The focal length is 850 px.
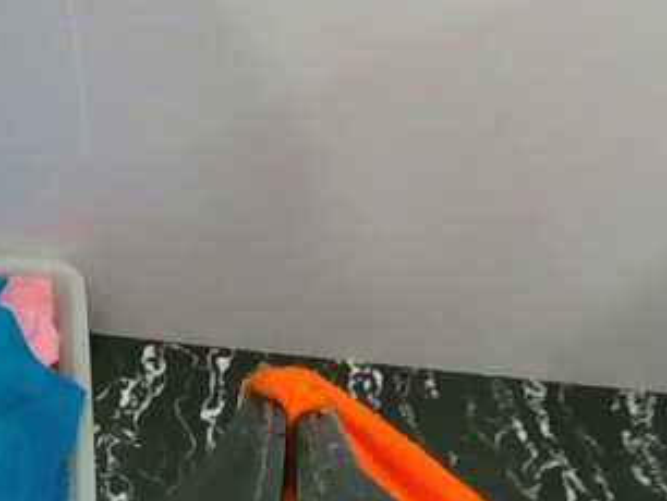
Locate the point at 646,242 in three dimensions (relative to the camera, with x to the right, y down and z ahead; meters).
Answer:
(0.330, -0.007, 0.909)

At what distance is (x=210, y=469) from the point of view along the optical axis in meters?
0.102

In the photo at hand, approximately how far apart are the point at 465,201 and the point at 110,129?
346 mm

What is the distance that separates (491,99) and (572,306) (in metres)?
0.296

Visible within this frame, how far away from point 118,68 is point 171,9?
0.070 metres

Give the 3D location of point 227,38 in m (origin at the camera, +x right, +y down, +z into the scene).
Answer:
(-0.088, -0.175, 0.713)

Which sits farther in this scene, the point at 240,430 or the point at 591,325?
the point at 591,325

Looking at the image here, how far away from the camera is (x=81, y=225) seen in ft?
2.683

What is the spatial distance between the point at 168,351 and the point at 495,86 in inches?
17.27

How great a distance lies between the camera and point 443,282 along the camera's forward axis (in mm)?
916

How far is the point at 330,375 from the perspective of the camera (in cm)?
95.1

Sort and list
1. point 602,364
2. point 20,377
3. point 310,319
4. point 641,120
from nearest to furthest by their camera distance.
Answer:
point 20,377 → point 641,120 → point 310,319 → point 602,364

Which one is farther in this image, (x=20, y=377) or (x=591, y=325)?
(x=591, y=325)

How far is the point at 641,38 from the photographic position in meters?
0.754

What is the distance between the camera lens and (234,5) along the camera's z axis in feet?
2.285

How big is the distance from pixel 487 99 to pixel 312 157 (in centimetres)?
16.6

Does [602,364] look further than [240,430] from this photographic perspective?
Yes

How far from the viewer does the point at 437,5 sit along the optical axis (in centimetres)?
71.6

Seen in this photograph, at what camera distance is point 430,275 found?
90.7 cm

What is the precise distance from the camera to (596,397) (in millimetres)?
1033

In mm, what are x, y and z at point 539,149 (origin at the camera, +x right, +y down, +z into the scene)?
(195, -95, 818)

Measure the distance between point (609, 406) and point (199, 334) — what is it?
1.637ft

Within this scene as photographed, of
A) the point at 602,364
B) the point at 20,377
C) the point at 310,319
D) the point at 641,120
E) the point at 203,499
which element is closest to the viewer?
the point at 203,499
